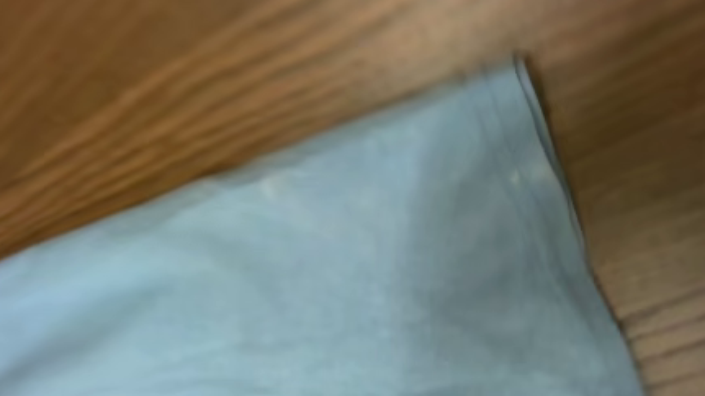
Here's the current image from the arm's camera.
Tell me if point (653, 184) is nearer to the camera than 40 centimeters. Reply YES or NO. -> YES
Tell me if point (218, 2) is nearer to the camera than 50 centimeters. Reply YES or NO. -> YES
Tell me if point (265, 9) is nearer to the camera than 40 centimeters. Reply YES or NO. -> YES
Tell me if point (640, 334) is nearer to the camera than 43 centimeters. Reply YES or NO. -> YES
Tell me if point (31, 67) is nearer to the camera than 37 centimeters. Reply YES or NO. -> YES
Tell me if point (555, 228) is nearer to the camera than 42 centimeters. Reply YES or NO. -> YES
